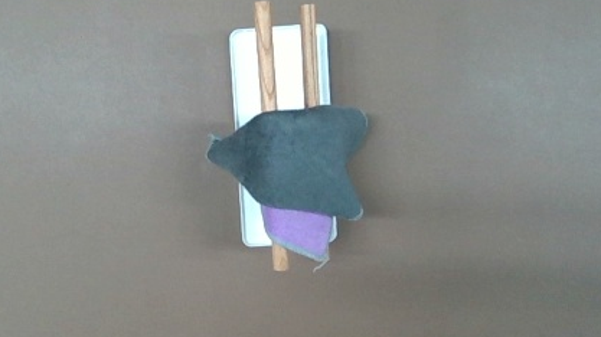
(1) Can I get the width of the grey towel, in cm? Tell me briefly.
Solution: Best guess: 8cm.
